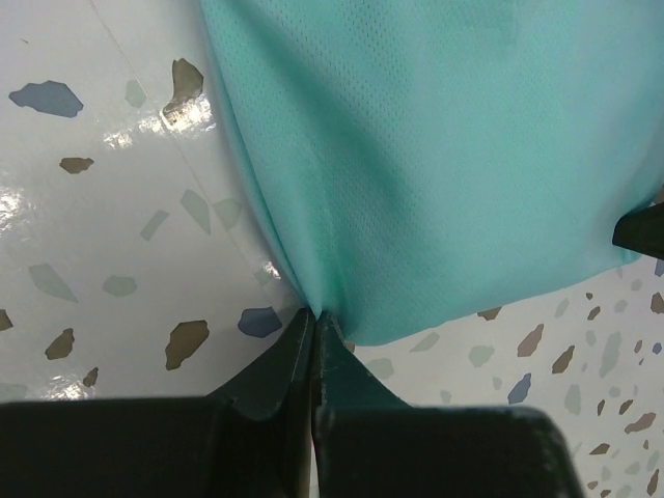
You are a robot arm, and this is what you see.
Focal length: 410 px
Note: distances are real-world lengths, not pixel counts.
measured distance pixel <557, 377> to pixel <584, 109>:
14 centimetres
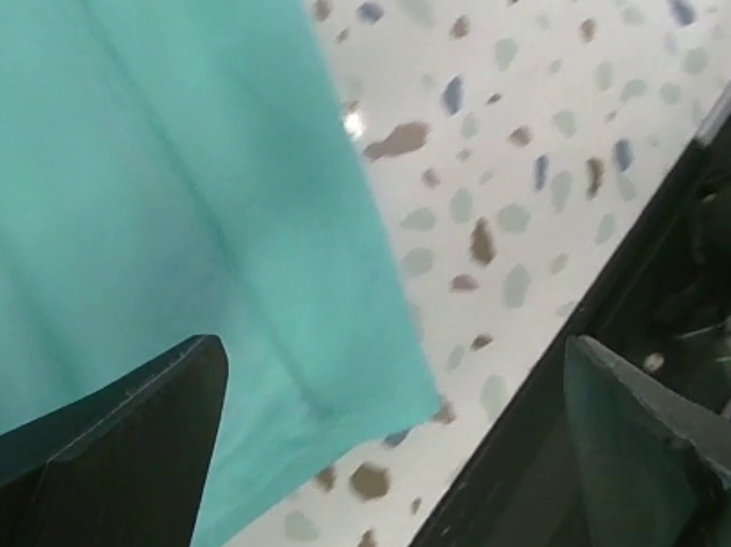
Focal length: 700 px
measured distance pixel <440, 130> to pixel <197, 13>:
11 centimetres
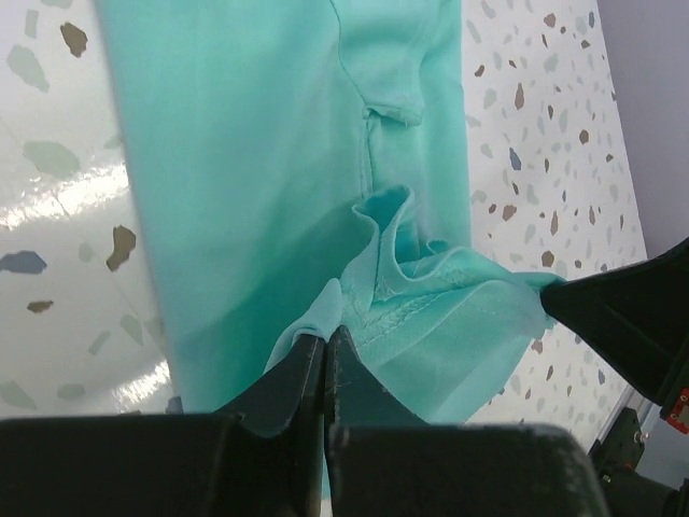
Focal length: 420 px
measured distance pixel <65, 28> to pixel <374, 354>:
19 centimetres
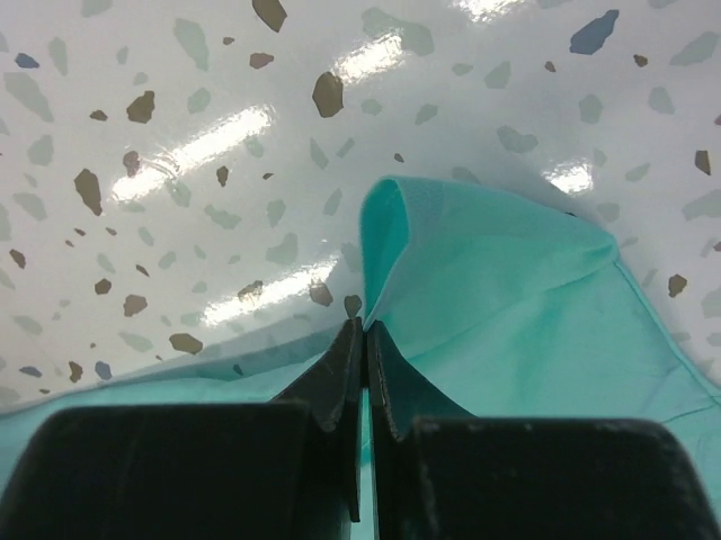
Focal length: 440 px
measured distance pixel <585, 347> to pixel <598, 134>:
11 centimetres
